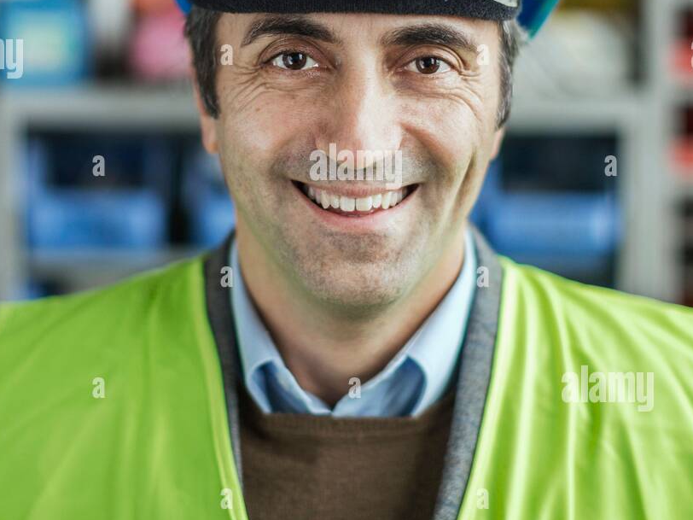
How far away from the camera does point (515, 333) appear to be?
1.13m

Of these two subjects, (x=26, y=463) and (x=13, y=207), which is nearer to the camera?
(x=26, y=463)

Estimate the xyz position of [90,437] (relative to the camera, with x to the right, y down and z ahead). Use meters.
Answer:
(-0.29, 0.20, 1.07)

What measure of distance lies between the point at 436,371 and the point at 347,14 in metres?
0.43

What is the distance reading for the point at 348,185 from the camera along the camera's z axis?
3.33 ft

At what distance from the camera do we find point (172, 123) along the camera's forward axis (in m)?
2.56

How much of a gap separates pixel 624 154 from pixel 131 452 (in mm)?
1879

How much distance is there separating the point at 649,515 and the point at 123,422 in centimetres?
60

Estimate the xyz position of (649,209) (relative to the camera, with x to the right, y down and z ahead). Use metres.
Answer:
(0.84, -0.14, 2.53)

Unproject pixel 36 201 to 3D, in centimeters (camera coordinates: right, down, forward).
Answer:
(-87, -17, 260)

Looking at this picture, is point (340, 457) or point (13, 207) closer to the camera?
point (340, 457)

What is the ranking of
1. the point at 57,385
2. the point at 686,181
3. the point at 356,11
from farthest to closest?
the point at 686,181, the point at 57,385, the point at 356,11

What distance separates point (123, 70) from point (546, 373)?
1.94 metres

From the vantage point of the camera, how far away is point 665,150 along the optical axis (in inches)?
99.6

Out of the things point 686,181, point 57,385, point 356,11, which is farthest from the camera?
point 686,181

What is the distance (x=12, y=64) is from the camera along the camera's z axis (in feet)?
8.40

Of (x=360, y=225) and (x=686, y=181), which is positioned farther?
(x=686, y=181)

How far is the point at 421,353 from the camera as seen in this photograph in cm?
110

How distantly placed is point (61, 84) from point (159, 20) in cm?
33

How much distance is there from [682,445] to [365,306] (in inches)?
15.2

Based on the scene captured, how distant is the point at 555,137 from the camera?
271 cm

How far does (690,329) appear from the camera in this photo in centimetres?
113

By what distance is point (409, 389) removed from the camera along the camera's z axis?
1125mm
